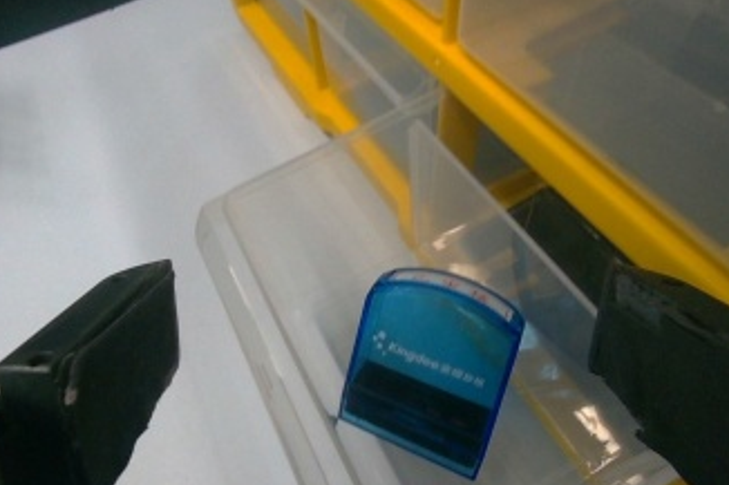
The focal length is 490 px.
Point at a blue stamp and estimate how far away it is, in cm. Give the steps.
Position in the image: (430, 367)
Endpoints: (404, 447), (457, 276)
Size in the image = sqrt((457 - 404)^2 + (447 - 276)^2) = 179 px
Actual size: about 5.7 cm
Depth = focal length * actual size / size in the image = 490 * 5.7 / 179 = 15.6 cm
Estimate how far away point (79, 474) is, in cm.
6.2
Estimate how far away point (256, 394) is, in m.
0.220
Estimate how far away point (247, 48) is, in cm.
36.4
